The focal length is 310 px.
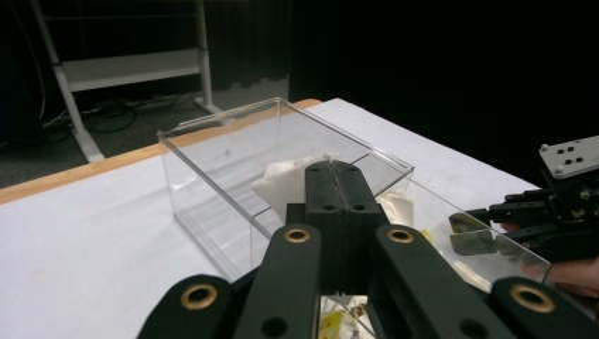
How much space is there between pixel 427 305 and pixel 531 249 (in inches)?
11.53

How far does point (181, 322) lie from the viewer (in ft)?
0.161

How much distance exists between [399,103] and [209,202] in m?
1.000

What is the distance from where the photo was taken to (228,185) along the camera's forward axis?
387 mm

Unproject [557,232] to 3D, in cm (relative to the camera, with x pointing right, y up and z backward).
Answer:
(22.9, -5.6, -26.8)

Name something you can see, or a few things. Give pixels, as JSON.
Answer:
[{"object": "box", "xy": [212, 175]}]

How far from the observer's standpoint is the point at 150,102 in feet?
6.549

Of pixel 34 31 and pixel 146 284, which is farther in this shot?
pixel 34 31

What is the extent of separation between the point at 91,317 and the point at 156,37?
191.4cm

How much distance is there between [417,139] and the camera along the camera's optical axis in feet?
1.853

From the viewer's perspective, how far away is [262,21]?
212.0 centimetres

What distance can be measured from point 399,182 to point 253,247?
0.143 metres

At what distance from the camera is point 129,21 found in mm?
1676

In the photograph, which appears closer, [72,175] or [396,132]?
[72,175]

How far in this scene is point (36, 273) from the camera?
0.274m

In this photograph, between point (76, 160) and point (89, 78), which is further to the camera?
point (89, 78)

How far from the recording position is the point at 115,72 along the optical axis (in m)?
1.601

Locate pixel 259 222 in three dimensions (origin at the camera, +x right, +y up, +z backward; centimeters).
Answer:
(-2.6, -3.6, -20.6)
